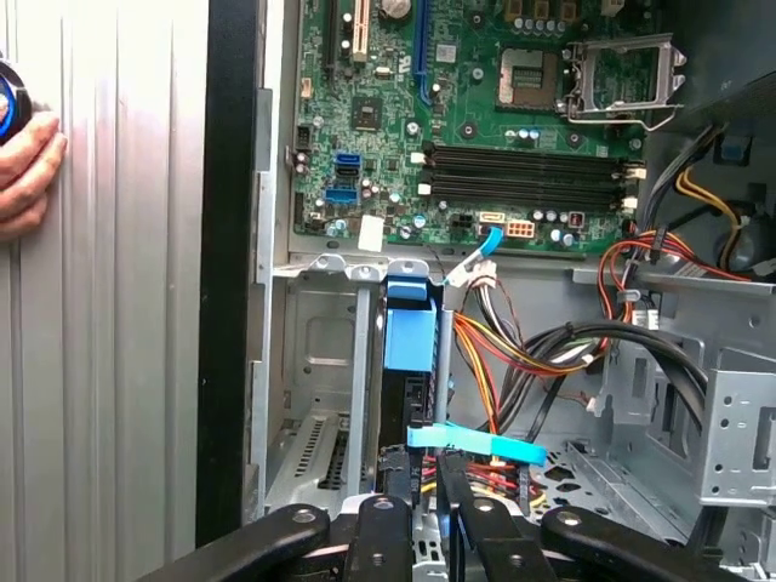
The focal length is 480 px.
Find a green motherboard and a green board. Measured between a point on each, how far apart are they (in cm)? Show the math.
Green motherboard: at (443, 142), depth ≈ 33.6 cm
Green board: at (469, 35), depth ≈ 33.0 cm
Offset across the image ≈ 7.5 cm
Depth offset = 33.6 − 33.0 = 0.6 cm
Total distance = √(offset across the image² + depth offset²) = √(7.5² + 0.6²) = 7.5 cm
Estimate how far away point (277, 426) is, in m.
0.330
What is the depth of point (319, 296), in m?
0.360
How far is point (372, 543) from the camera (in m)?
0.095
